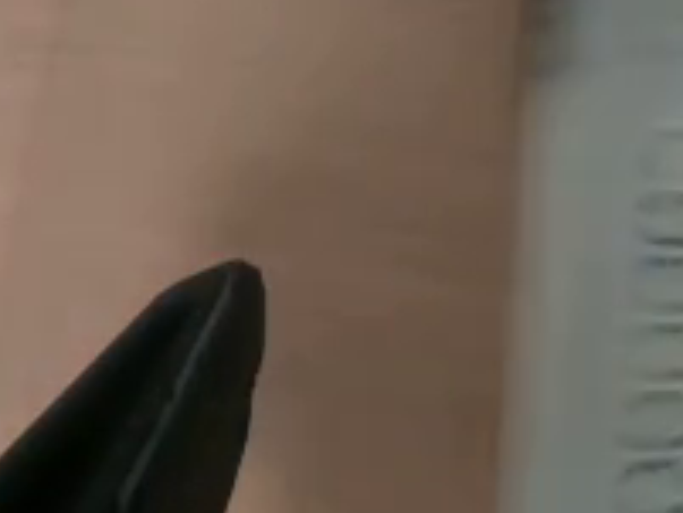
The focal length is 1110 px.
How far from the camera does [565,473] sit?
0.141 metres

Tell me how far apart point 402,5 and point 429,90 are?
1.5cm

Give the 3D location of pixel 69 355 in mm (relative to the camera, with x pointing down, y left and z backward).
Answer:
(14, 37, -172)

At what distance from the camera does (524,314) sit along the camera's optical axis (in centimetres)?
15.4

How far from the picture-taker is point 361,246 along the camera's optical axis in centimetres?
16.7

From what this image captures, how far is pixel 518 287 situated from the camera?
0.520ft

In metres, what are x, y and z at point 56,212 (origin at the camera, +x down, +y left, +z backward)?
(-0.006, 0.041, -0.180)

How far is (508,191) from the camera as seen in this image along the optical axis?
16.5cm

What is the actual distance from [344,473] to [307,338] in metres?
0.021

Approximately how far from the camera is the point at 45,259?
17.7 centimetres

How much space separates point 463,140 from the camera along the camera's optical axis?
0.555 ft

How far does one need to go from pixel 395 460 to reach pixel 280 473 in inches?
0.64

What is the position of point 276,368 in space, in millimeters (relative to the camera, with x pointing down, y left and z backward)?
(16, 8, -164)

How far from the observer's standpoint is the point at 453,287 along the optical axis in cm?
16.2

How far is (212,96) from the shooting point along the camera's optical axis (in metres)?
0.180
